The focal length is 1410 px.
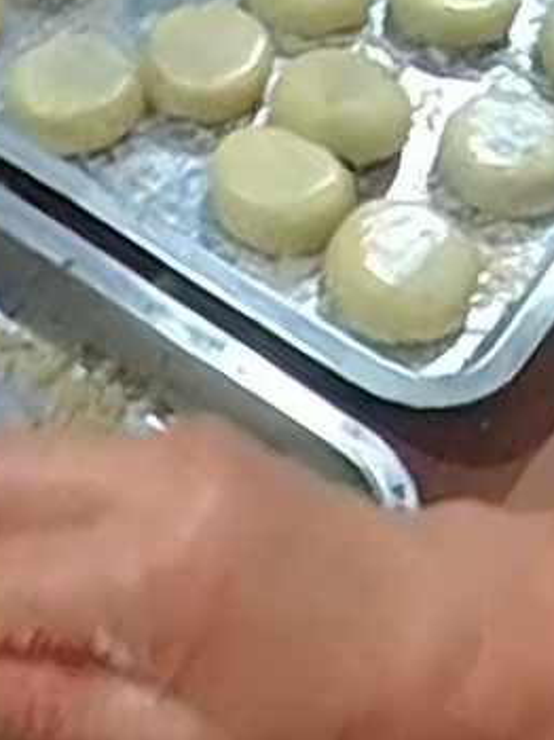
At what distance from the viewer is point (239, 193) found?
0.54 meters

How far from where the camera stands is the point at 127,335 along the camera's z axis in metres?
0.48

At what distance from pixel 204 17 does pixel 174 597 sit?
0.38 meters

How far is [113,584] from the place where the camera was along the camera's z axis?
0.29 meters

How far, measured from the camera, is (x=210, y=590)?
0.29 m

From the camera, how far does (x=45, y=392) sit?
1.639 ft

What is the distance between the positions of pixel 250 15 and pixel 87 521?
14.71 inches

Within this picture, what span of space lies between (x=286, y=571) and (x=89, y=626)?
41mm

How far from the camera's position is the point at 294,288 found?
0.55m

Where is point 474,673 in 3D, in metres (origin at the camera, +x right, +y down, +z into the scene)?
(0.043, 0.065, 0.320)

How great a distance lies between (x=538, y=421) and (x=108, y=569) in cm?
27.6

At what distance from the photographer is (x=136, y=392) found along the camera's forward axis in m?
0.50

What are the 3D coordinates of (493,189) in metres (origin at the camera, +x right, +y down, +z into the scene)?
(0.089, -0.074, 0.580)

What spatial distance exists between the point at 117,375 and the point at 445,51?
0.24 metres

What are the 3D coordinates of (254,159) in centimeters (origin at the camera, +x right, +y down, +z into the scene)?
(-0.8, -8.1, 54.0)

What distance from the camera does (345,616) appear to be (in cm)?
30.0

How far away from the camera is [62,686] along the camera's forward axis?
0.30 m
